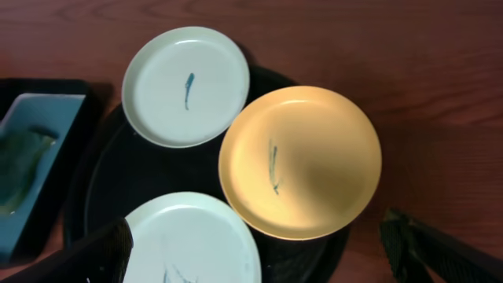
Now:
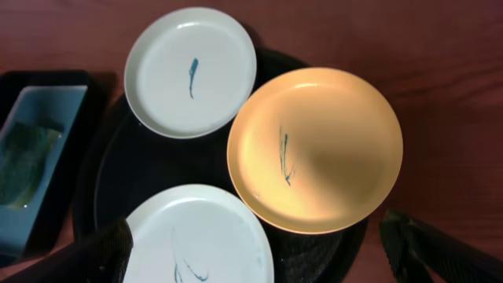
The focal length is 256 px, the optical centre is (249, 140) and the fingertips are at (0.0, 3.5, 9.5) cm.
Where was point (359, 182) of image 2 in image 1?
[342, 193]
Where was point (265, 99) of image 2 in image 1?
[257, 113]
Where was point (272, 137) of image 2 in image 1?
[262, 148]
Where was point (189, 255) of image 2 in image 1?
[179, 262]
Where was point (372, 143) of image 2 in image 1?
[354, 157]
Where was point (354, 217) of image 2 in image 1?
[337, 224]
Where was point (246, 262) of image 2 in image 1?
[234, 269]
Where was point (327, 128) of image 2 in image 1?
[313, 142]
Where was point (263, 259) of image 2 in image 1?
[251, 265]
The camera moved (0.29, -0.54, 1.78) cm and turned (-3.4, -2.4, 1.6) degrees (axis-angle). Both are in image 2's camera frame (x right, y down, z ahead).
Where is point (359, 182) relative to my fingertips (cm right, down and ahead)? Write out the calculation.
In image 1: (342, 193)
Lens distortion: small
With the camera's turn undone = (342, 193) rotated by (3.4, 2.4, -1.6) degrees = (355, 175)
Disparity in y = 175 - 182 = -7 px, too small to triangulate
Estimated depth ≈ 25.7 cm
Right of the camera ≈ 11.2 cm
Down from the camera ≈ 4.3 cm
From the fingertips = (right, down, depth) - fingertips = (11.2, 4.3, 25.7) - (0.0, 3.5, 9.5) = (11.2, 0.8, 16.2) cm
If I closed now, would that point be between the fingertips? no
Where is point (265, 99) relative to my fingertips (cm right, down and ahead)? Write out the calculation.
In image 1: (257, 113)
Lens distortion: small
With the camera's turn undone = (257, 113) rotated by (3.4, 2.4, -1.6) degrees = (267, 97)
Disparity in x = 267 - 265 = 2 px, too small to triangulate
Estimated depth ≈ 31.0 cm
Right of the camera = (x - centre x) * depth / focal length = (265 - 249) * 31.0 / 256 = 1.9 cm
Down from the camera = (y - centre y) * depth / focal length = (99 - 140) * 31.0 / 256 = -5.0 cm
From the fingertips = (right, down, depth) - fingertips = (1.9, -5.0, 31.0) - (0.0, 3.5, 9.5) = (1.9, -8.5, 21.5) cm
If I closed now, would that point be between the fingertips? no
